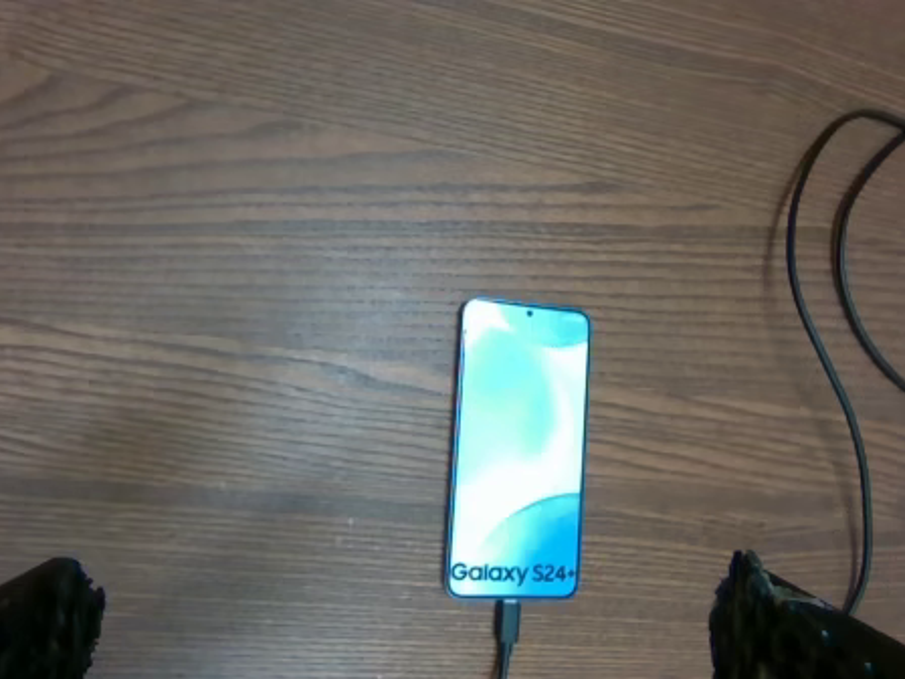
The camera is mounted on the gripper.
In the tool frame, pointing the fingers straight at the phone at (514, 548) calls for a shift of 2.1 inches to the right and 6.6 inches down.
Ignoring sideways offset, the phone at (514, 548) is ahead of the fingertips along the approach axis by 7.8 inches.
